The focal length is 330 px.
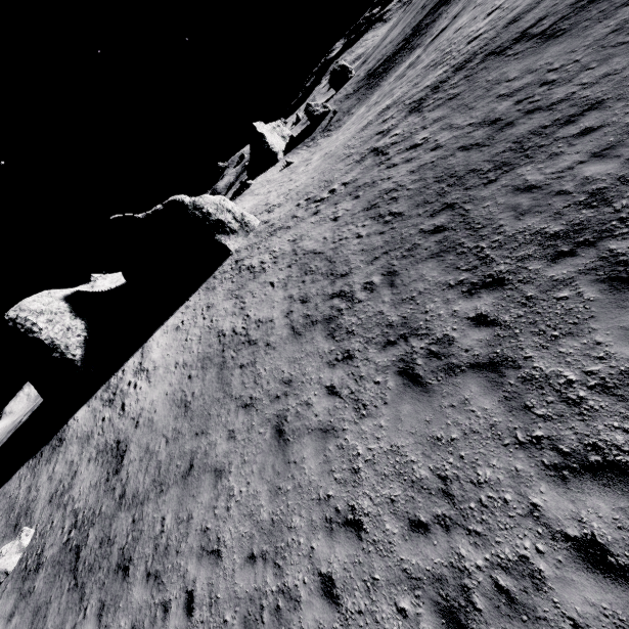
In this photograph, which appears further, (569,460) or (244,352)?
(244,352)

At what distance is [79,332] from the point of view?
72.4ft

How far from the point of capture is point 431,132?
49.0 ft

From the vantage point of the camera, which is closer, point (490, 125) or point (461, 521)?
point (461, 521)

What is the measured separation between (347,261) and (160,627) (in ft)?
38.7

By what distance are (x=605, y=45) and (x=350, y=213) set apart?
979 cm

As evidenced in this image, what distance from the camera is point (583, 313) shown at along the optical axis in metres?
5.55

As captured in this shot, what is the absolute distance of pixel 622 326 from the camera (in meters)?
5.03

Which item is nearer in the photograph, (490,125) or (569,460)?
(569,460)

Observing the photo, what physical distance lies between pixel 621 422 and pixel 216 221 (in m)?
25.1

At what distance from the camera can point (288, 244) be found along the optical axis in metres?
18.8

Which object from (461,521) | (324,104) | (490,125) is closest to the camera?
(461,521)

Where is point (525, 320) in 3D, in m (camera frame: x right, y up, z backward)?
(4.04, -0.12, -6.22)

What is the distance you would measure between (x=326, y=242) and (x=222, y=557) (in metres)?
12.2

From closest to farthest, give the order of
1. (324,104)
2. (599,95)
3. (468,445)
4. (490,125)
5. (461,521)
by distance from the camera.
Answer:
(461,521), (468,445), (599,95), (490,125), (324,104)

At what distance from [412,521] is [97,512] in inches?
528

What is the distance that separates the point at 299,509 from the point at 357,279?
23.8ft

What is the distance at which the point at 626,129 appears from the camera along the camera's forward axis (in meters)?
7.22

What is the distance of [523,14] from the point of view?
1559cm

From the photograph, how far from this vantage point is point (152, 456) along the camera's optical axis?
13242 millimetres

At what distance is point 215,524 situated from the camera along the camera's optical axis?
8684mm

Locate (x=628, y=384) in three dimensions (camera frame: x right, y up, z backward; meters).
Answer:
(4.43, -0.98, -4.55)

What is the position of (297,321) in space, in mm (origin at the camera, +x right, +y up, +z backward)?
(-657, -272, -12544)
